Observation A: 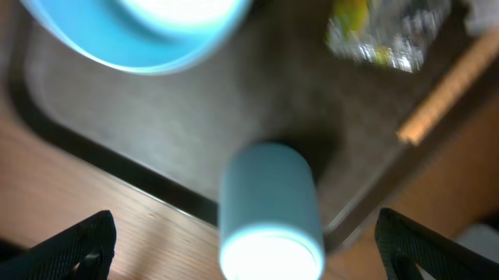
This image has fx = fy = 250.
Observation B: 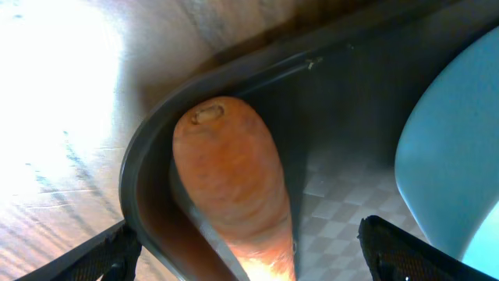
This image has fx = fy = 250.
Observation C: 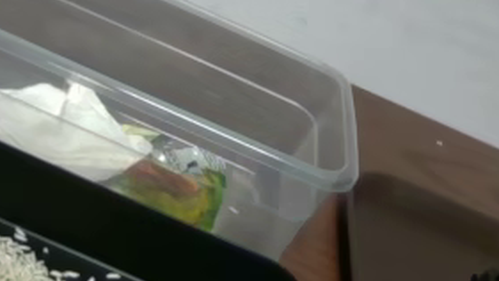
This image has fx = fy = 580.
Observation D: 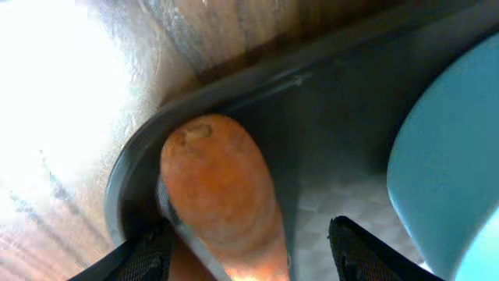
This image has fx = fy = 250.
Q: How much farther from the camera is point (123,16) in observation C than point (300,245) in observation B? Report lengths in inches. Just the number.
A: 9.7
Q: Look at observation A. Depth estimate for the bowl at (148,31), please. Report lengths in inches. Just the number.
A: 6.6
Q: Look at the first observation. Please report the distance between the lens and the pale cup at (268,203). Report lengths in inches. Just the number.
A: 5.6
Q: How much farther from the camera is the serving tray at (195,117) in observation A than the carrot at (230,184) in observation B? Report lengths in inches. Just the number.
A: 4.6
